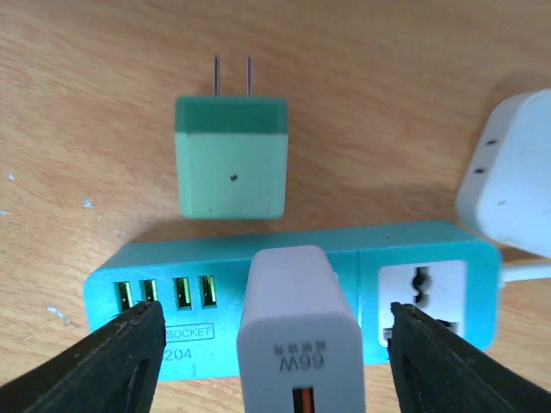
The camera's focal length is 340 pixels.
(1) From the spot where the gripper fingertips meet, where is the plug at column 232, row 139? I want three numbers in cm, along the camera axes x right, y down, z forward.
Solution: -1.5, -5.7, 2.4
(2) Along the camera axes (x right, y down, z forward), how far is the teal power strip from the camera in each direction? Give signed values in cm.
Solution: -2.8, 2.7, 12.4
